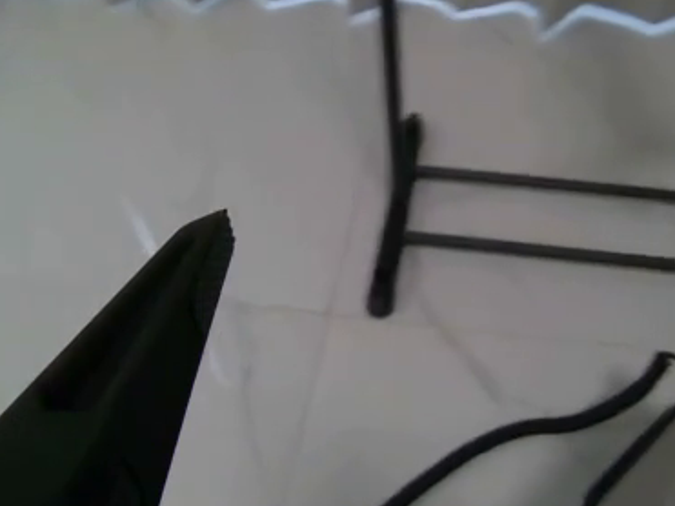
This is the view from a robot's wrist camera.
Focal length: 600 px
range to the point at (290, 463): 75.0 cm
measured depth of the point at (31, 257): 97.3 cm
which nearer the point at (463, 381) vs the point at (533, 84): the point at (463, 381)
depth of the point at (2, 324): 90.8 cm
sensor-to-point at (559, 313) distance: 82.0 cm
